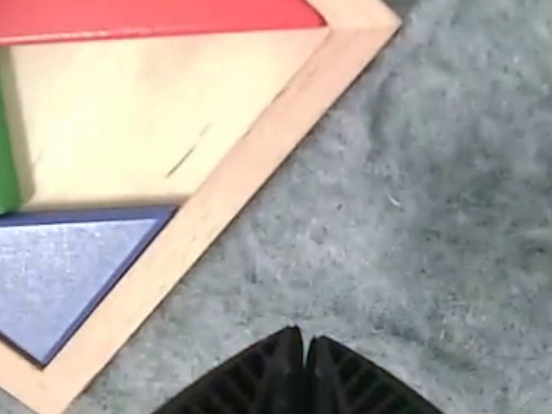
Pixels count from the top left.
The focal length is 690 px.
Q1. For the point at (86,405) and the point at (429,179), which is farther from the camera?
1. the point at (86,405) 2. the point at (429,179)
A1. 1

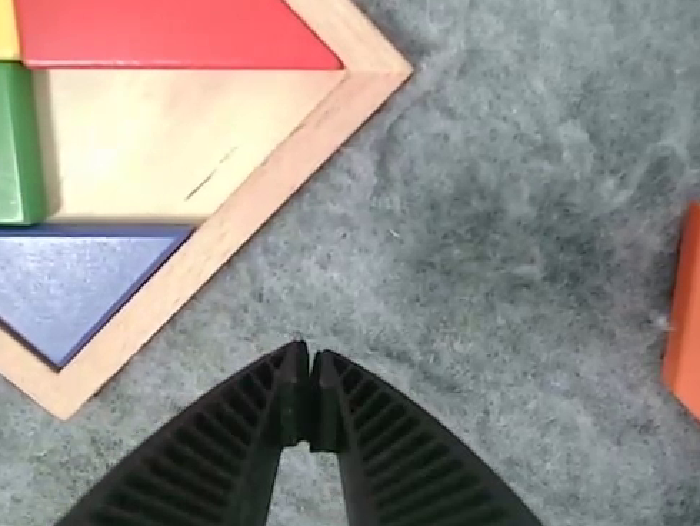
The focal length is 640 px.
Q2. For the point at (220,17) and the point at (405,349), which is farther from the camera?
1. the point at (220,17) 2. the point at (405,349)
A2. 2

